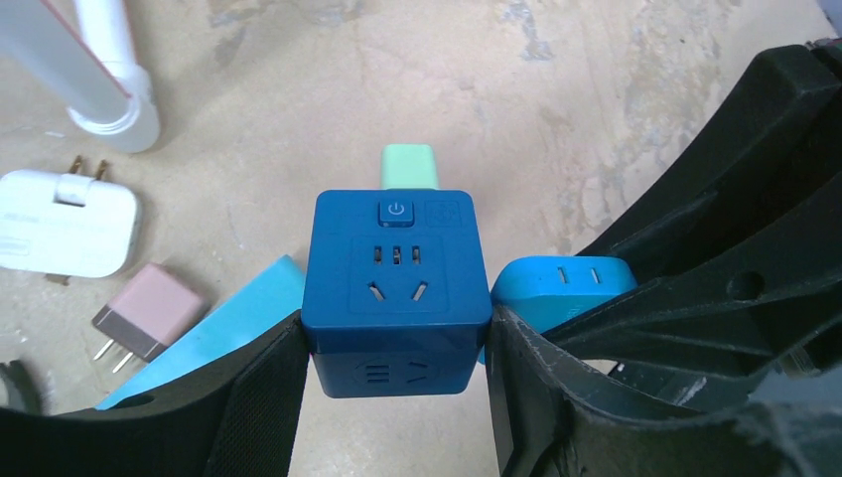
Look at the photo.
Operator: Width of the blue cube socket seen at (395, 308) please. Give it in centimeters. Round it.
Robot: 6 cm
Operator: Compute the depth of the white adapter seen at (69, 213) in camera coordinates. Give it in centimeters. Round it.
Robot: 24 cm
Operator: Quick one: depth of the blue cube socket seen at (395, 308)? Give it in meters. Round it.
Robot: 0.13 m
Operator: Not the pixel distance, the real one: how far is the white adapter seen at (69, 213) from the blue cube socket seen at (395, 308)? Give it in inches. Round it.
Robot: 9 in
